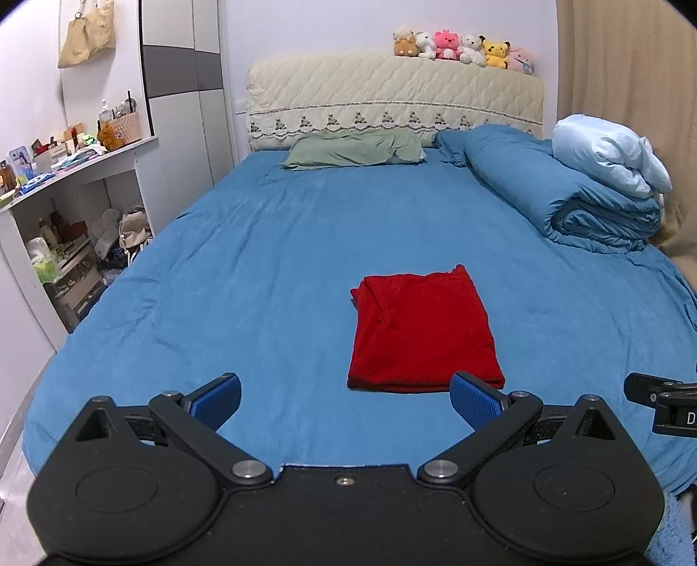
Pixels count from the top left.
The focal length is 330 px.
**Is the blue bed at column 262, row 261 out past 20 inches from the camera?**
Yes.

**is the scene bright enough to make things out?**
Yes, it's brightly lit and most things are easy to make out.

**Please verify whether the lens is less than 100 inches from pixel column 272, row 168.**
Yes.

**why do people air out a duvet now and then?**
It lets trapped moisture escape and keeps the duvet smelling fresh.

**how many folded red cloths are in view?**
There is one folded red cloth.

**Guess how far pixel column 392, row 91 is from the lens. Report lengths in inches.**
58.6

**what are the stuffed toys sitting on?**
They're lined up on top of the cream quilted headboard.

